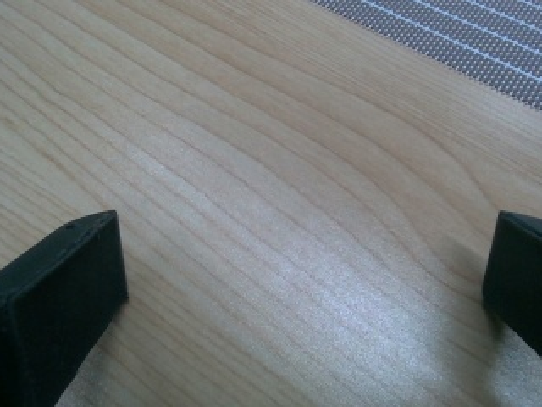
Of point (541, 34) and point (407, 182), which sits deeper in the scene? Return JSON.
Answer: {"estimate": "point (541, 34)"}
Which of point (342, 41) or point (497, 353) is the shorter distance from the camera? Return JSON.
Answer: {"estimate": "point (497, 353)"}
Is point (541, 63) at less than 30 centimetres from the camera? Return JSON.
Answer: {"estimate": true}
